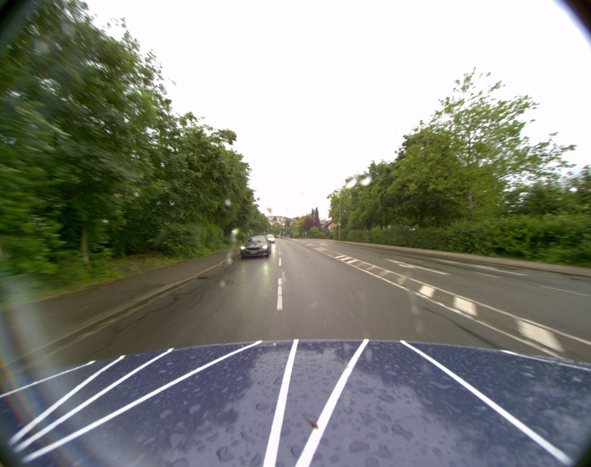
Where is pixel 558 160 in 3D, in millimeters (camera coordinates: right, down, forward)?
(18780, -5359, 14873)

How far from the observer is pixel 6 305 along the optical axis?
4436 millimetres

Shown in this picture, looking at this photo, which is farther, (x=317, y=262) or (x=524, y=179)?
(x=524, y=179)

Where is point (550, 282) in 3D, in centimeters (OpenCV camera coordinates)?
(864, 159, 705)

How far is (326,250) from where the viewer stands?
19831 millimetres

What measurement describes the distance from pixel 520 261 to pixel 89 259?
19.4 m

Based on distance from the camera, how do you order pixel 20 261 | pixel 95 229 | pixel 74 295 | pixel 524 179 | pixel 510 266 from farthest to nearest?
pixel 524 179 > pixel 510 266 > pixel 95 229 > pixel 74 295 > pixel 20 261

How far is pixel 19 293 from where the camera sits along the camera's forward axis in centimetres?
471

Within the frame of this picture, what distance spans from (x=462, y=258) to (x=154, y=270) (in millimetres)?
17626

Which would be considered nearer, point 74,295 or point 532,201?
point 74,295

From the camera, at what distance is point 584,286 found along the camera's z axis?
661cm

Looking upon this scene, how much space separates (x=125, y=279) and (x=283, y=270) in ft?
20.1

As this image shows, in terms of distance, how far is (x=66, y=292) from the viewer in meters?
5.47

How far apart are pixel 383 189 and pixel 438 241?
7837 millimetres

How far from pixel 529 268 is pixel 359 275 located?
816 cm

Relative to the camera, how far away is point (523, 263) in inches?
418

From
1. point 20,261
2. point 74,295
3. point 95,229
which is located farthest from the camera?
point 95,229

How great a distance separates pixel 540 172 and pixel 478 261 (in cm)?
1066

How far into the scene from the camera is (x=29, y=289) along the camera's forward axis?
15.8ft

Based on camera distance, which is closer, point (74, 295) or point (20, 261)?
point (20, 261)

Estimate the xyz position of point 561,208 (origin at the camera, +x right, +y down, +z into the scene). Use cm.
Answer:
(1394, -142, 1091)

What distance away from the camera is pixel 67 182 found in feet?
15.9

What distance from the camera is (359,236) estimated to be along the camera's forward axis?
112ft
